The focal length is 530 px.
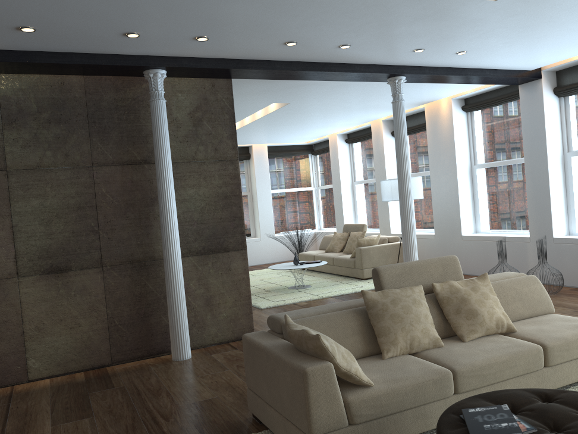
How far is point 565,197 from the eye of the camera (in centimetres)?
748

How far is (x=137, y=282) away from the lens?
5.41 metres

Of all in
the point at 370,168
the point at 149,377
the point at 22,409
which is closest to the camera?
the point at 22,409

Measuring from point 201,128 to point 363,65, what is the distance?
6.60ft

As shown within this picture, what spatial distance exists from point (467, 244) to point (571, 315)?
129 inches

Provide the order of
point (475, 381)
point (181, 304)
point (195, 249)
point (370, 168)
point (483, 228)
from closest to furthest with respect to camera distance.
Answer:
point (475, 381)
point (181, 304)
point (195, 249)
point (483, 228)
point (370, 168)

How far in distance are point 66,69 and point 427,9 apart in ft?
10.8

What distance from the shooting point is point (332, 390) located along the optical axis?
9.37 feet

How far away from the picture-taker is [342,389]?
3.02m

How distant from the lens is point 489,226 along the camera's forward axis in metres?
8.85

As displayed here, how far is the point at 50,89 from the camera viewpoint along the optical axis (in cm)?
510

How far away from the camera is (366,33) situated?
4.94 meters

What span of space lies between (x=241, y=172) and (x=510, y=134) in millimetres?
6974

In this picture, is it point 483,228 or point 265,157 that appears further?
point 265,157

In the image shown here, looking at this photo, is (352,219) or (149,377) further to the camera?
(352,219)

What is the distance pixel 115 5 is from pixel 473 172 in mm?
6903

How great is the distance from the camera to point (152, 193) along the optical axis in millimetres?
5487

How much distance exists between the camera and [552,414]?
8.20ft

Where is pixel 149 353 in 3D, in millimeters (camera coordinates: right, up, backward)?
(-1441, -1413, -5450)

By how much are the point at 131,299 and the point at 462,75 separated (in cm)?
483

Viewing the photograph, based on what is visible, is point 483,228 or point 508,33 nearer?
point 508,33

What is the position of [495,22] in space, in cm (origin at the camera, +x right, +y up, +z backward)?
(194, 183, -496)

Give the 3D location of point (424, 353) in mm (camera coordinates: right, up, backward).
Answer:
(915, -918, -3543)
